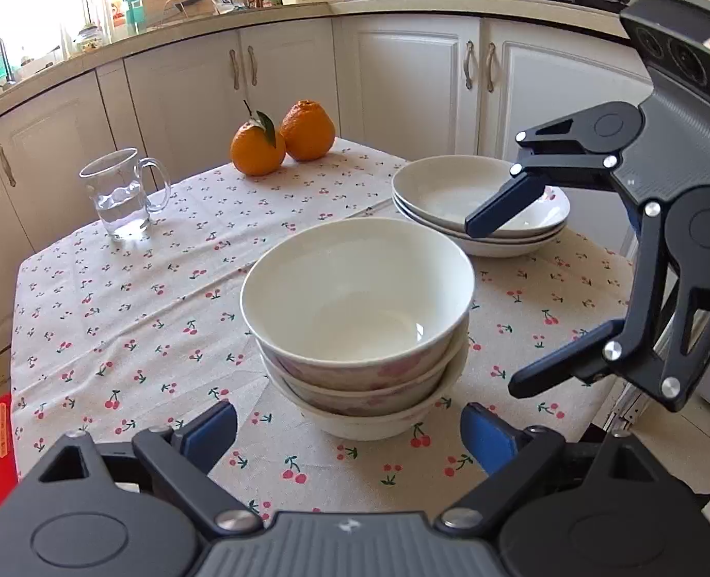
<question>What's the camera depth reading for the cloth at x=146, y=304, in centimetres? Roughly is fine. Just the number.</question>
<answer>31</answer>
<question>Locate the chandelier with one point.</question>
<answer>not in the image</answer>
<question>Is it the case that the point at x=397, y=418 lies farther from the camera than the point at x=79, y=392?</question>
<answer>nope</answer>
